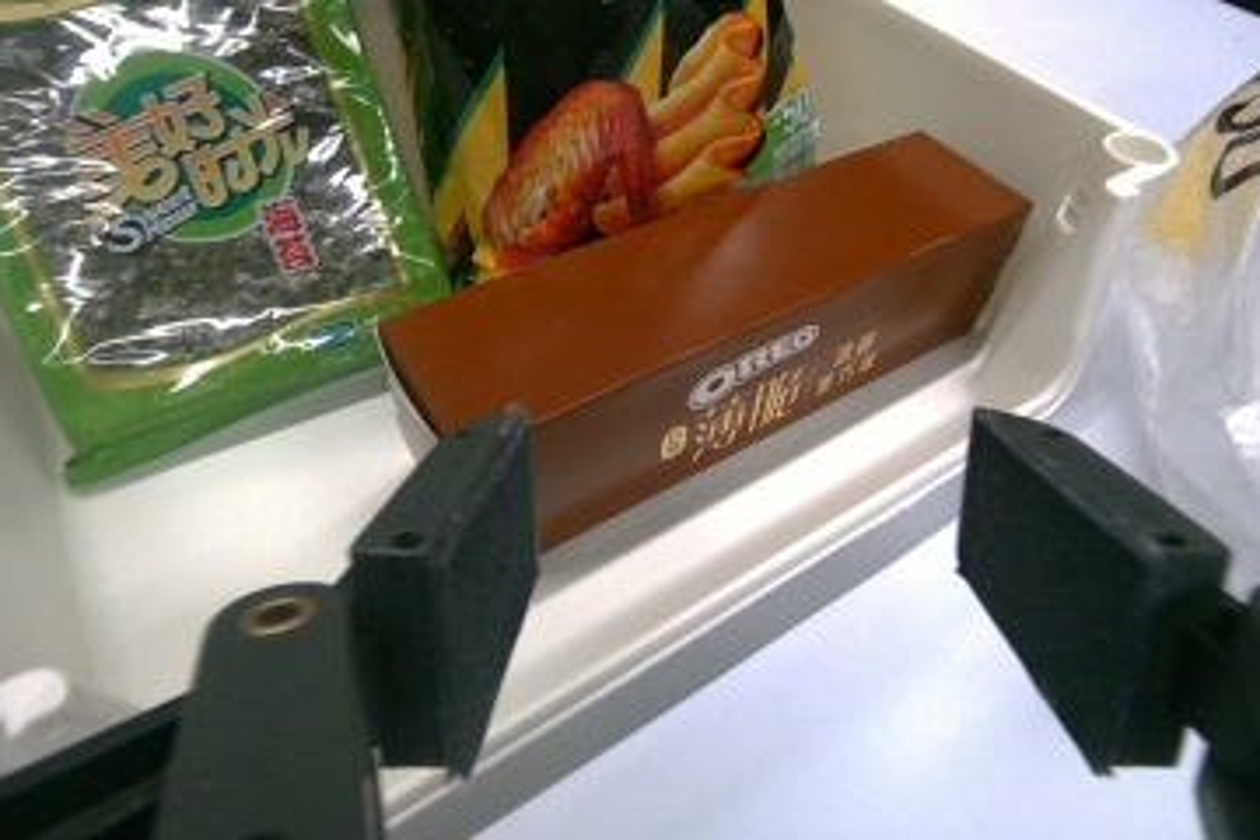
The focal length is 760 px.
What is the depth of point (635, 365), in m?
0.172
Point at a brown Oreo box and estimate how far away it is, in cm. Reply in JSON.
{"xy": [691, 330], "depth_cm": 18.0}
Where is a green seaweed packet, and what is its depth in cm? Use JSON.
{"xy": [162, 148], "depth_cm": 19.9}
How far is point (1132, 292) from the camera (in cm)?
22.6
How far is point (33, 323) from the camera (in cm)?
18.9
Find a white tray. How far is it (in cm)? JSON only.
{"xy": [85, 579], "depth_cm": 18.9}
